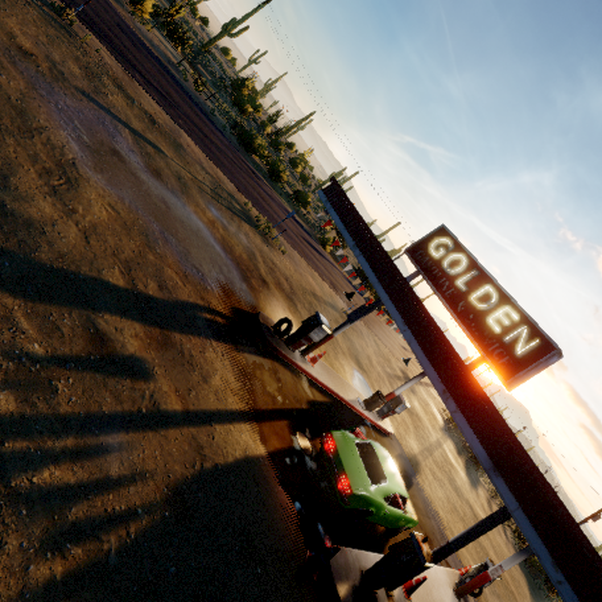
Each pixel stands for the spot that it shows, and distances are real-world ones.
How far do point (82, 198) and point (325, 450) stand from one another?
27.5 feet

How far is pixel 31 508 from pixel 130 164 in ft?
32.8

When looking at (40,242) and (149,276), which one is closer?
(40,242)

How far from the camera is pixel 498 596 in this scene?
848 inches

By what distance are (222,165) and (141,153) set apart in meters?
8.71

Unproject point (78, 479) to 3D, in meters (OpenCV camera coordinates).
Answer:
(-2.71, 2.17, 5.92)

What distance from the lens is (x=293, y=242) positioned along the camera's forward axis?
27203mm

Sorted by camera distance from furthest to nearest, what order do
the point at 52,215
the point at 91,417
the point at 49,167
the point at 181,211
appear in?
the point at 181,211 → the point at 49,167 → the point at 52,215 → the point at 91,417

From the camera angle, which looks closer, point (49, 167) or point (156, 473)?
point (156, 473)

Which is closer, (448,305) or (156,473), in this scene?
(156,473)

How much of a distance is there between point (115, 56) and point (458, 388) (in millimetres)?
18049

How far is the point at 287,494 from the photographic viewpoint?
9.90m

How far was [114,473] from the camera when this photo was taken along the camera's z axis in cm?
640

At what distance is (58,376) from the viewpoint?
21.4 ft

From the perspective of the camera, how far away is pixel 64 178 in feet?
30.8

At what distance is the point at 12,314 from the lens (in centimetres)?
643

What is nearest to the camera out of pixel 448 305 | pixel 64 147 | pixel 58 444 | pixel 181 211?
pixel 58 444

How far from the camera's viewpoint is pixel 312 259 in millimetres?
29450

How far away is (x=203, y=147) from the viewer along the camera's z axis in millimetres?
21117

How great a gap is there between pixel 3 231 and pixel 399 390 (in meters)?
16.6

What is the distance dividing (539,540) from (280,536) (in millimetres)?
4662

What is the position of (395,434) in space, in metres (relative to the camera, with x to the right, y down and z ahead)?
(5.08, 6.90, 22.67)

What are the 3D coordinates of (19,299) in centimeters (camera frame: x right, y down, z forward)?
(-402, -9, 668)
